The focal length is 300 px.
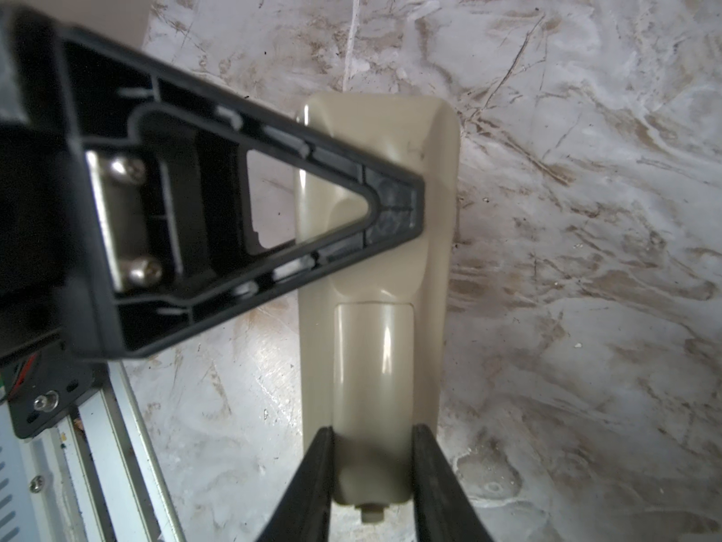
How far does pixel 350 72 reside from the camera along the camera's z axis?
25.8cm

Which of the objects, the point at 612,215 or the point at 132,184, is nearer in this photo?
the point at 132,184

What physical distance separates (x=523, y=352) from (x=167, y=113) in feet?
0.655

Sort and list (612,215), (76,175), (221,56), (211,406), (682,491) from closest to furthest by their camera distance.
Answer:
(76,175), (682,491), (612,215), (211,406), (221,56)

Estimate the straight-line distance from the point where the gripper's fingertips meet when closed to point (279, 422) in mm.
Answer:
131

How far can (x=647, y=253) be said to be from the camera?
7.18 inches

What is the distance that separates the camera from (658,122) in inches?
7.82

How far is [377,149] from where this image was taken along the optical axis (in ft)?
0.264

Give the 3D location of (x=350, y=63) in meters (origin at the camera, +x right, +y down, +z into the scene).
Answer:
(-0.008, -0.167, 0.260)

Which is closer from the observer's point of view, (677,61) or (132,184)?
(132,184)

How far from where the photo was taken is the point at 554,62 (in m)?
0.224

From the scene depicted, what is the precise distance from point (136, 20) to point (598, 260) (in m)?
0.479

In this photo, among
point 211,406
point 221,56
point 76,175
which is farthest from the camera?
point 221,56

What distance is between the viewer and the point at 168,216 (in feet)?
0.242

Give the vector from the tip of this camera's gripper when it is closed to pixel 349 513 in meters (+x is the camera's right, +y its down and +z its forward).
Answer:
(-0.009, 0.086, 0.089)

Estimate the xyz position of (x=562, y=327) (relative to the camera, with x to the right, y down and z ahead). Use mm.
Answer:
(124, 33, 183)

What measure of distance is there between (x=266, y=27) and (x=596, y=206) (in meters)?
0.316

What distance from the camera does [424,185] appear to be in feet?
0.255

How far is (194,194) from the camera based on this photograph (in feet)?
0.264

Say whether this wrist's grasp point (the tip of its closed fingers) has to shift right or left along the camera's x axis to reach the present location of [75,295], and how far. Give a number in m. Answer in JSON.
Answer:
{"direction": "left", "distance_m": 0.065}

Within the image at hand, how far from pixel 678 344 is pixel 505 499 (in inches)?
5.08

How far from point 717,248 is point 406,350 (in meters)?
0.223

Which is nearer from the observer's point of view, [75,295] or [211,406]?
[75,295]

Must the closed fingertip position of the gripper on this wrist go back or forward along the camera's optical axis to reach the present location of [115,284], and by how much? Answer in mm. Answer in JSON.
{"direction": "back", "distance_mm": 26}

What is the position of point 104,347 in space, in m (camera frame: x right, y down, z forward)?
(-0.058, 0.016, 0.072)

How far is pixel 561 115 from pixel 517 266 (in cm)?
11.2

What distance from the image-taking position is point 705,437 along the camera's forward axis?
6.18 inches
